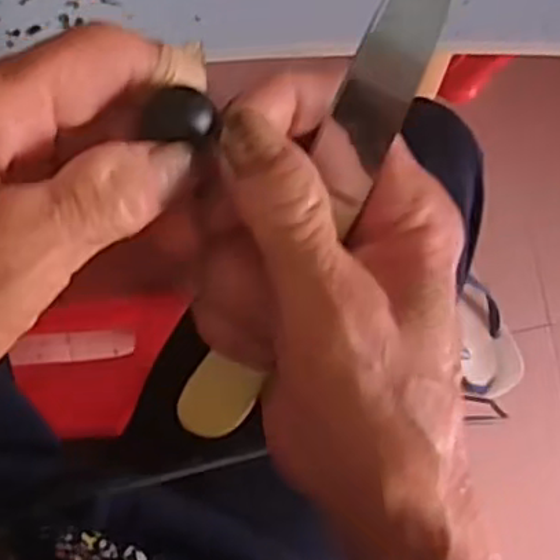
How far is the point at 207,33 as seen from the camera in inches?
10.43

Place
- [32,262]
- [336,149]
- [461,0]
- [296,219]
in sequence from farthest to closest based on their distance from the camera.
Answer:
[461,0] → [336,149] → [296,219] → [32,262]

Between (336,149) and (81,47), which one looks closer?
(81,47)

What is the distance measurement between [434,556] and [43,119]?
0.495 feet

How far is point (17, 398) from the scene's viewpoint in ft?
1.284

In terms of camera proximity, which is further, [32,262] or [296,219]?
[296,219]

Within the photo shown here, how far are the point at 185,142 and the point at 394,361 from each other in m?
0.074

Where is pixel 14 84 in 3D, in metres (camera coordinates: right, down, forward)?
(-0.061, -0.045, 0.175)

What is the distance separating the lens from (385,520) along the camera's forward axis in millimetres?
216

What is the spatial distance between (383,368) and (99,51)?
10.2 centimetres

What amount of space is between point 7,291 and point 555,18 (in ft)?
0.723

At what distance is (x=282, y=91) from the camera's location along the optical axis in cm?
21.0

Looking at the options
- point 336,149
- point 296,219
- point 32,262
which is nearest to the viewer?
point 32,262

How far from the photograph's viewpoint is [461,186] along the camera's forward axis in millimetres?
508

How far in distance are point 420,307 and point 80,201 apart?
0.290 ft

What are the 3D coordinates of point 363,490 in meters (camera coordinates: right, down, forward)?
(0.021, 0.053, 0.210)

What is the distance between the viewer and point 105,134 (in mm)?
205

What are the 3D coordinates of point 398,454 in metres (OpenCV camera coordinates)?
(0.028, 0.042, 0.200)

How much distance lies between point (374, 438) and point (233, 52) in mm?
137

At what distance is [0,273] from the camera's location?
16.4 centimetres

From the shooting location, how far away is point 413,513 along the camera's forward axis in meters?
0.212

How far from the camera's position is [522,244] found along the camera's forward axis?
1056mm
